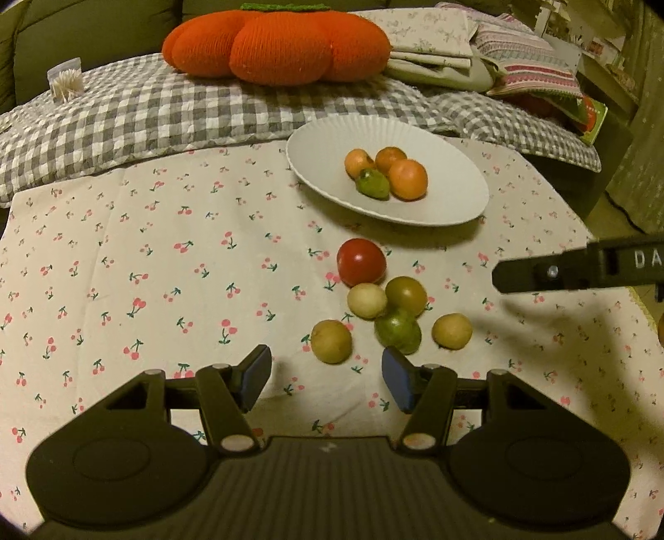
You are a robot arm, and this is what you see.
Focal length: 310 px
Question: If the robot turned its wrist camera as little as possible so that the striped pillow at (x=527, y=71) just slipped out of view, would it turn left or right?
Answer: left

Question: Taking x to grow rightward, would the offset dx = x_object - x_centre for the striped pillow at (x=527, y=71) be positive or negative?
Answer: positive

